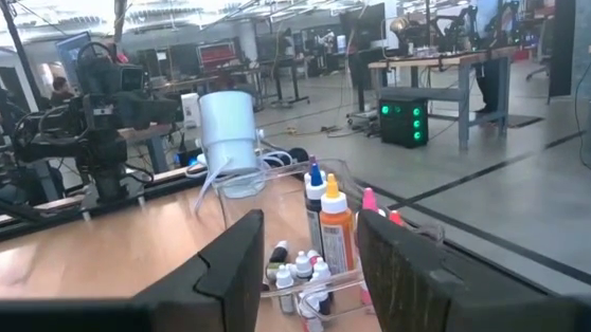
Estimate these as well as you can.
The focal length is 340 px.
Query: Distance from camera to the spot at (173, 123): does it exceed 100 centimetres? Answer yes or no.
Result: no
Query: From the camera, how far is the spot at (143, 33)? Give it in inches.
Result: 173.5
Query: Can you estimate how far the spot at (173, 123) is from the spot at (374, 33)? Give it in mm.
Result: 3665
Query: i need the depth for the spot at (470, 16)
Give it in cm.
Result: 303.7
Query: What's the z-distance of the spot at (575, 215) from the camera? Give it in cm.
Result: 190.2
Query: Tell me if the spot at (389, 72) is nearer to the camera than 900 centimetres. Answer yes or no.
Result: yes
